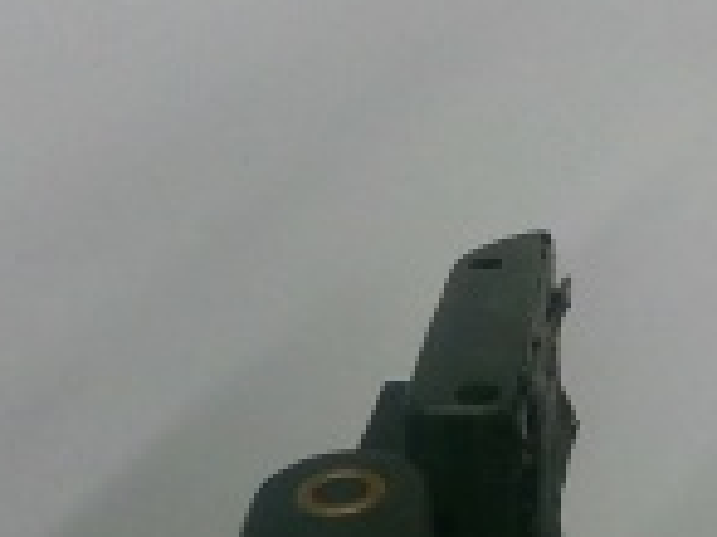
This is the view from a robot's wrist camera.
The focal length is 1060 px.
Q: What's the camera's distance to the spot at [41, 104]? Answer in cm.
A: The depth is 18.6 cm.
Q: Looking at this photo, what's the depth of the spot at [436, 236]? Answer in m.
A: Estimated at 0.177 m.
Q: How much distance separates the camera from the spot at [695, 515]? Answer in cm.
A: I'd say 15.9 cm.
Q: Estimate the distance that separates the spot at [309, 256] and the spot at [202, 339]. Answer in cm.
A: Somewhere around 2.1 cm.
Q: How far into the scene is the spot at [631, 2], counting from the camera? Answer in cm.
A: 19.4 cm or so.
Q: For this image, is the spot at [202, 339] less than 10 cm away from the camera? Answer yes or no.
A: no
